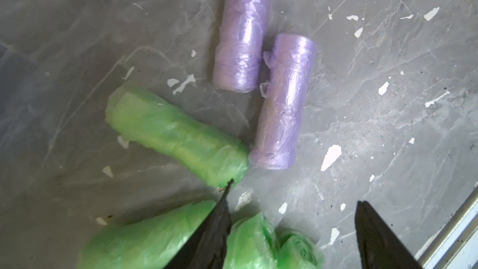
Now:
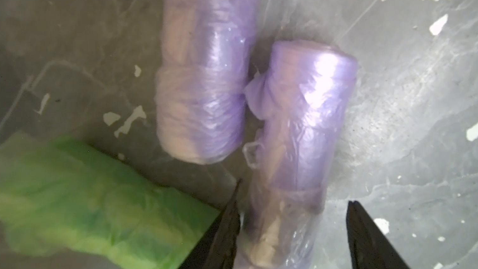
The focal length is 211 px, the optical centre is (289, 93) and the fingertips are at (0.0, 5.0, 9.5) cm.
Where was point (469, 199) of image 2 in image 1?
[385, 130]
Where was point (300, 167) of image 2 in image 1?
[289, 91]
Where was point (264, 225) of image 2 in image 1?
[270, 126]
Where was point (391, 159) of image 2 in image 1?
[339, 106]
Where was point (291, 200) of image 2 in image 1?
[284, 109]
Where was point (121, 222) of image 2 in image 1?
[183, 135]
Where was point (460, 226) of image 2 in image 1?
[382, 149]
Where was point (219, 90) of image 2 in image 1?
[250, 53]
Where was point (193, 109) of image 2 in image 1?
[237, 61]
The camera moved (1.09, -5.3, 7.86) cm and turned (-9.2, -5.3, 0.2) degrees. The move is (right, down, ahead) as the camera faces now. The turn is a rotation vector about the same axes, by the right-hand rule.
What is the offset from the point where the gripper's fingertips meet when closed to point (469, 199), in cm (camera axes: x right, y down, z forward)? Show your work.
In image 1: (385, 130)
Lens distortion: small
With the camera's turn undone = (385, 130) rotated by (9.2, 5.3, -0.2) degrees = (408, 96)
Parallax in y = 96 - 199 = -103 px
Pixels from centre = 96 - 93 = 3 px
Depth = (focal length × move down - pixels from centre × move ahead) / parallax = (211 × (-5.3) - 3 × 7.86) / (-103) = (-1118.3 - 23.58) / (-103) = -1141.88 / (-103) = 11.1 cm
Right of the camera ≈ 9.5 cm
Down from the camera ≈ 5.3 cm
Offset = (right, down, depth) - fingertips = (9.5, 5.3, 11.1) - (0.0, 5.0, 9.5) = (9.5, 0.3, 1.6) cm
If I closed now, would that point be between the fingertips? no
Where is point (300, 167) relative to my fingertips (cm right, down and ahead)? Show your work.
In image 1: (289, 91)
Lens distortion: small
With the camera's turn undone = (289, 91) rotated by (9.2, 5.3, -0.2) degrees = (309, 57)
Parallax in y = 57 - 167 = -110 px
Pixels from centre = 57 - 93 = -36 px
Depth = (focal length × move down - pixels from centre × move ahead) / parallax = (211 × (-5.3) - (-36) × 7.86) / (-110) = (-1118.3 - (-282.96)) / (-110) = -835.34 / (-110) = 7.6 cm
Right of the camera ≈ 0.4 cm
Down from the camera ≈ 2.5 cm
Offset = (right, down, depth) - fingertips = (0.4, 2.5, 7.6) - (0.0, 5.0, 9.5) = (0.4, -2.5, -1.9) cm
If I closed now, would that point be between the fingertips? no
